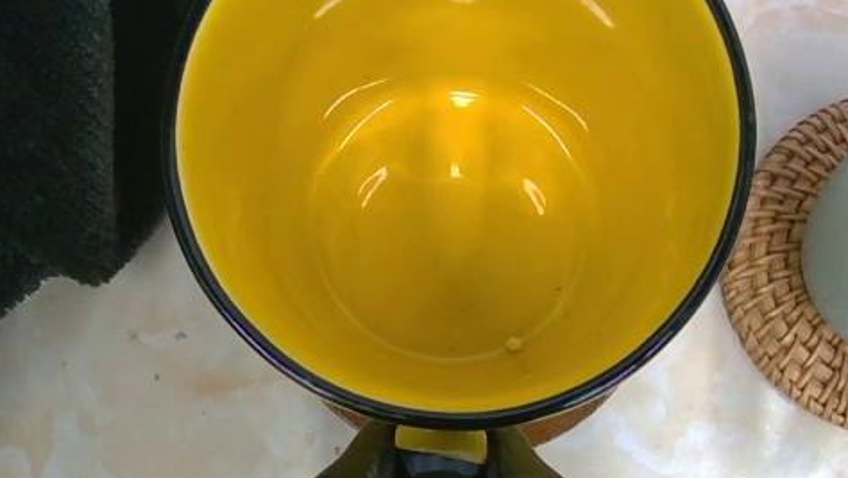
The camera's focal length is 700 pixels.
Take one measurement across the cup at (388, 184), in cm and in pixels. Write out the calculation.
True size ~ 8.4 cm
Edges: (170, 184), (746, 184)
Apparent size = 746 - 170 = 576 px
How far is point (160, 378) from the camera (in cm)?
20.4
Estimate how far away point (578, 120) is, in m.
0.153
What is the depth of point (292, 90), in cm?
13.3
